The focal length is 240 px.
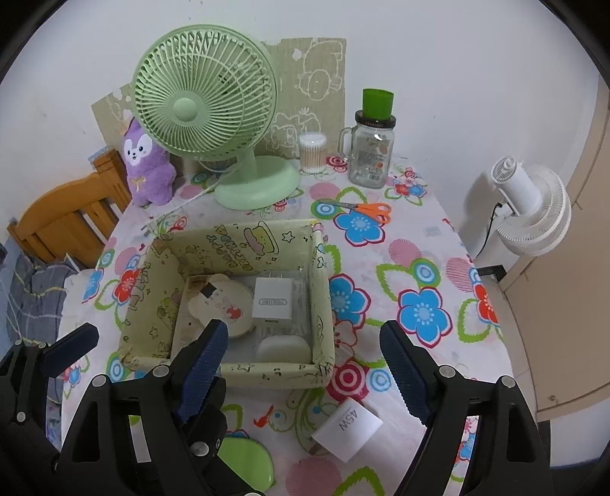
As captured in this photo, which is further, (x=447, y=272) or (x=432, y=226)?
(x=432, y=226)

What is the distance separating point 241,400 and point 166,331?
117 mm

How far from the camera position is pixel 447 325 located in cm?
25.7

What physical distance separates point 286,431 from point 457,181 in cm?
75.1

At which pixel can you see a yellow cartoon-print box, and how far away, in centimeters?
(228, 369), 15.4 centimeters

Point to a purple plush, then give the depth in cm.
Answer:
[146,168], 38.1 cm

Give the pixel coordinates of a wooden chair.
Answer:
(65, 220)

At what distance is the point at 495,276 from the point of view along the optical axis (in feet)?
3.562

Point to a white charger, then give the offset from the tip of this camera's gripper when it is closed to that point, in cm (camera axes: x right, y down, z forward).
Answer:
(273, 297), offset (-3.0, -0.1, 9.8)

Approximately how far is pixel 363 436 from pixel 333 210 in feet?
1.101

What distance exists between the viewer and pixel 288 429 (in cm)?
20.1

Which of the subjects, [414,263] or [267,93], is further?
[414,263]

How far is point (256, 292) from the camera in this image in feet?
0.753

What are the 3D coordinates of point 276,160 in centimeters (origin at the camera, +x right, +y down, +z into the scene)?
(-5.8, -21.4, 46.5)

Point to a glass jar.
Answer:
[372, 152]

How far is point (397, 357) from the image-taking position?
9.2cm

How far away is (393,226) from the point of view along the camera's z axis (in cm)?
36.3

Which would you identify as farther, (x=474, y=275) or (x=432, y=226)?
(x=432, y=226)

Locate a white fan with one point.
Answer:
(533, 213)

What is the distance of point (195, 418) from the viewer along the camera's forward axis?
0.075 meters

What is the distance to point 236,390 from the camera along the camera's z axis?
0.228 meters

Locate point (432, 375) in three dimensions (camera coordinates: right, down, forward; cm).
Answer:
(4.8, 4.2, 7.0)

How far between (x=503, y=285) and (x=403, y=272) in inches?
49.38
